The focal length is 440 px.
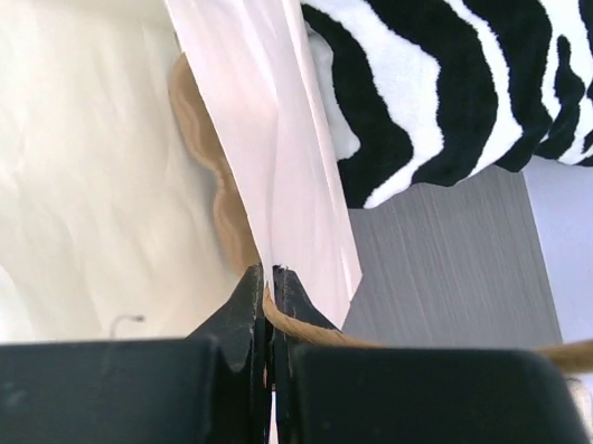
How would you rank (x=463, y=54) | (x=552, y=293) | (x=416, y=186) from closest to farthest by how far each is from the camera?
1. (x=463, y=54)
2. (x=416, y=186)
3. (x=552, y=293)

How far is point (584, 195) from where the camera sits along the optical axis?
524mm

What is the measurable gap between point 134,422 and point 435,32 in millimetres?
390

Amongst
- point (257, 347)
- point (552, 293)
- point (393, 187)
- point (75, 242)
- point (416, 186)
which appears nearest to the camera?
point (257, 347)

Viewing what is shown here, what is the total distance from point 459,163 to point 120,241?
304 millimetres

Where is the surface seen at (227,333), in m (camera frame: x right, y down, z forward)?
(-0.014, 0.022, 0.087)

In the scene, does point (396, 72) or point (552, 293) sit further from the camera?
point (552, 293)

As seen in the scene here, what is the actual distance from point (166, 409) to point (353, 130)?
380 millimetres

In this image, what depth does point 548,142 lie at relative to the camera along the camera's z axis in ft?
1.490

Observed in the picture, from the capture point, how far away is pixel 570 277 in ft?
1.900

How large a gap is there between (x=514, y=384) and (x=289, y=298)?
0.264 feet

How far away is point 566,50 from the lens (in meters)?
0.396

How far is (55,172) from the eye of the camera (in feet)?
0.888

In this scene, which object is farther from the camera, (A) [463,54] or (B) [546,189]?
(B) [546,189]

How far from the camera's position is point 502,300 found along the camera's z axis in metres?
0.587

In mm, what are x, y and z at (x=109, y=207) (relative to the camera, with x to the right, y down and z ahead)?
(-128, -10, 295)

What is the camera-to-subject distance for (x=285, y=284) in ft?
0.401

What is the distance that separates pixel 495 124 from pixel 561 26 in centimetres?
10.1

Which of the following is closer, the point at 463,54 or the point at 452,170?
the point at 463,54

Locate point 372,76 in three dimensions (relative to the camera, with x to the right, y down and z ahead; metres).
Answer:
(0.063, -0.122, 0.369)

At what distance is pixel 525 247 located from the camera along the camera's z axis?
59.5 centimetres

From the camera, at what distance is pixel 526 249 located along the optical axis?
1.955 ft

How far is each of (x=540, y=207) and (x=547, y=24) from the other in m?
0.276
